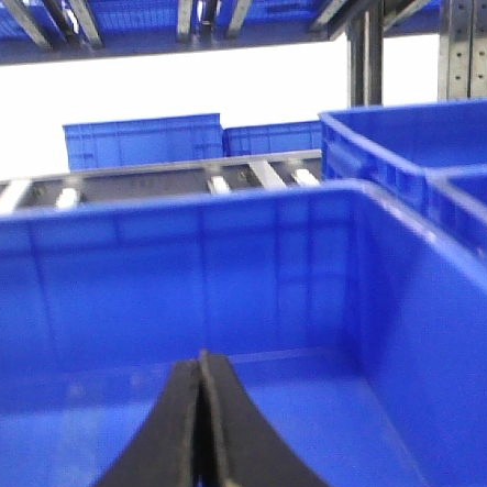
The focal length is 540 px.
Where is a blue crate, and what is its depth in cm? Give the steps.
Location: (119, 143)
Edge pixels: (67, 147), (221, 136)
Size in the image = sqrt((221 - 67)**2 + (147 - 136)**2) = 154 px
True size ~ 36.6 cm
Distance = focal length * true size / size in the image = 540 * 36.6 / 154 = 128.3 cm
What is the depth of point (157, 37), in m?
1.618
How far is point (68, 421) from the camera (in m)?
0.430
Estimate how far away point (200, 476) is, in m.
0.098
